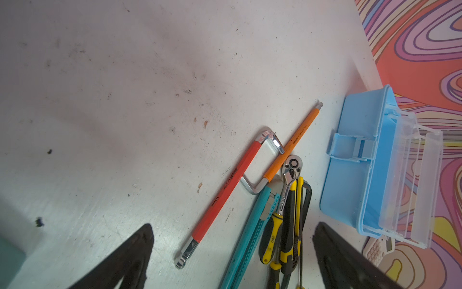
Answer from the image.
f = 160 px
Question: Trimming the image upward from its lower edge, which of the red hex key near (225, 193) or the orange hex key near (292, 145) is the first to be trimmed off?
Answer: The red hex key

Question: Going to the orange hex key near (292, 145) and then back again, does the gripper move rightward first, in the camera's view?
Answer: Yes

